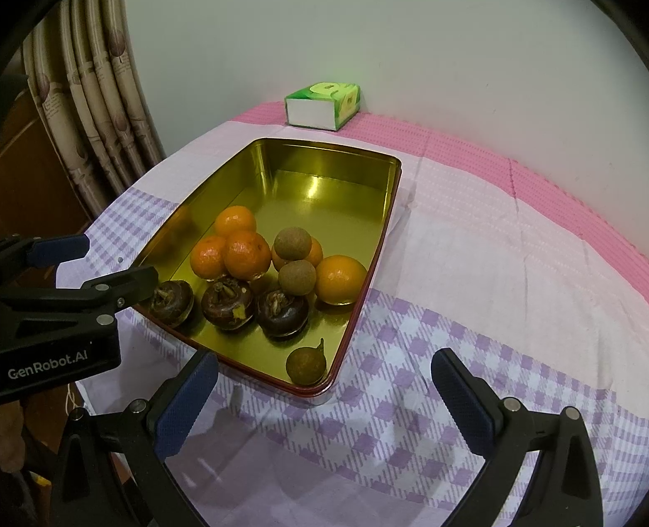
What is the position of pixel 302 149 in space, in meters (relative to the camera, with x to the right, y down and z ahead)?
(-0.025, -0.132, 0.273)

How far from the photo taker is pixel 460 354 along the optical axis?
164 millimetres

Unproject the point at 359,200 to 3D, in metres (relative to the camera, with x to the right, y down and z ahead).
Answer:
(0.037, -0.069, 0.269)

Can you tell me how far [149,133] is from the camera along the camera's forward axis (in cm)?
79.7

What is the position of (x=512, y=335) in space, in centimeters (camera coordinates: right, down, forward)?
(16.2, 6.0, 17.0)

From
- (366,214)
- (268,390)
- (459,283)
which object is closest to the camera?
(268,390)

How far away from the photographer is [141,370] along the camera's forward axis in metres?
0.16

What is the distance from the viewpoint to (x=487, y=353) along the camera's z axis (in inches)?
6.43

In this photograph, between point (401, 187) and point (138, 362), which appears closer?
point (138, 362)

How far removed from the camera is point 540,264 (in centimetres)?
21.6

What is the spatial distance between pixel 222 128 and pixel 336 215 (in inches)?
14.38

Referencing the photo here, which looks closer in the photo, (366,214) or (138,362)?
(138,362)

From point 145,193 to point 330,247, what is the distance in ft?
1.00

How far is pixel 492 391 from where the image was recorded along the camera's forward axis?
2.64 inches

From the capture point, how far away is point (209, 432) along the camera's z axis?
133mm

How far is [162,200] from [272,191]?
16.1 centimetres

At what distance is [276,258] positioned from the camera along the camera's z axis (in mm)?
186

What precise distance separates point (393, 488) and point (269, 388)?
10.9cm

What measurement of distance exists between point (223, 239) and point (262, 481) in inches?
7.31

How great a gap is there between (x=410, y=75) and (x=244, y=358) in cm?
50.8

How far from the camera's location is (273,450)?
5.08 inches

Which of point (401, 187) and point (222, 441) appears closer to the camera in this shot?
point (222, 441)

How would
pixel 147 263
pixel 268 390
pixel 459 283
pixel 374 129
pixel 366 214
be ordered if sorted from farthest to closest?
pixel 374 129, pixel 366 214, pixel 459 283, pixel 147 263, pixel 268 390
